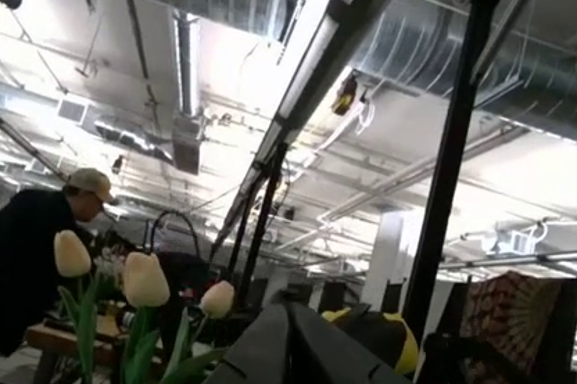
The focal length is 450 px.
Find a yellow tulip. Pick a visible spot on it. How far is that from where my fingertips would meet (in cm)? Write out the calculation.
Where the fingertips would meet: at (292, 329), depth ~ 11.0 cm
Yellow tulip: at (144, 283), depth ~ 36.3 cm
Ahead = object depth - fingertip depth = 36.3 - 11.0 = 25.3 cm
Right of the fingertips ~ -9.6 cm
Down from the fingertips ~ 0.8 cm
Distance = sqrt(ahead**2 + right**2 + down**2) = sqrt(25.3**2 + (-9.6)**2 + 0.8**2) = 27.1 cm
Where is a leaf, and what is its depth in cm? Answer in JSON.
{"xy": [139, 365], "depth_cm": 38.7}
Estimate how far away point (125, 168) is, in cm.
604.2
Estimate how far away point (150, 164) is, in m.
5.91
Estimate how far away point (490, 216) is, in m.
5.01
